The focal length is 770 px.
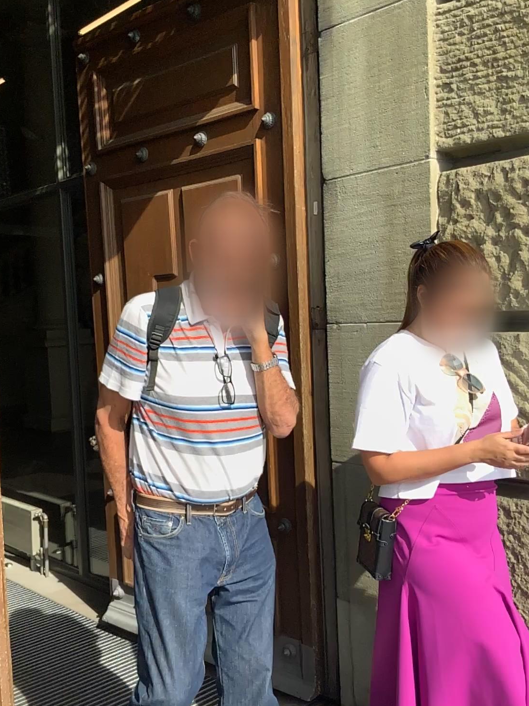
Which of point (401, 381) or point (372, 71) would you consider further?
point (372, 71)

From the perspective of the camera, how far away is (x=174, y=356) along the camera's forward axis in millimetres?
1920

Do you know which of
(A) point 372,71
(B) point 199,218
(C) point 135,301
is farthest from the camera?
(B) point 199,218

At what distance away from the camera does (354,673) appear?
276 cm

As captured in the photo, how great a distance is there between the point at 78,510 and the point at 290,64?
283 cm

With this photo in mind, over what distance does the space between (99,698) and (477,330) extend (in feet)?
6.78

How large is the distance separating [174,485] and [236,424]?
0.73 feet

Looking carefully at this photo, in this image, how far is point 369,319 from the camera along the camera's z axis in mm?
2665

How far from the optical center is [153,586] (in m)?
1.94

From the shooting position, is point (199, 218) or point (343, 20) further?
point (199, 218)

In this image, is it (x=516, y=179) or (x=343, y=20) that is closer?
(x=516, y=179)

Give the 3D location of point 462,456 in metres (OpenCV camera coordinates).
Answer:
(0.50, 0.26, 1.96)

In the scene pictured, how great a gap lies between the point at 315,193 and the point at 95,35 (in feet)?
4.74

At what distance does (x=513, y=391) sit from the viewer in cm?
231

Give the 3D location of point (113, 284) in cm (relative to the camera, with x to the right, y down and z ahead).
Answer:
(-69, -32, 352)

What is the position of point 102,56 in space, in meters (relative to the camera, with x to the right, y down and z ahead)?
(-0.73, -1.33, 3.47)

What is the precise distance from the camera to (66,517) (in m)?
4.45

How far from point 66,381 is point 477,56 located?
298 cm

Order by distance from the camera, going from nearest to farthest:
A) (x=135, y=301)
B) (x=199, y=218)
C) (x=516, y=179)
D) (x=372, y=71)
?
(x=135, y=301) → (x=516, y=179) → (x=372, y=71) → (x=199, y=218)

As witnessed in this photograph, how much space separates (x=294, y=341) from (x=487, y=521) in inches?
42.0

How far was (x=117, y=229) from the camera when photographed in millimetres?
3521

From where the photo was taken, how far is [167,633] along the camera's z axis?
191 centimetres

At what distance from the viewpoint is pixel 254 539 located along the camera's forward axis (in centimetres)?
214
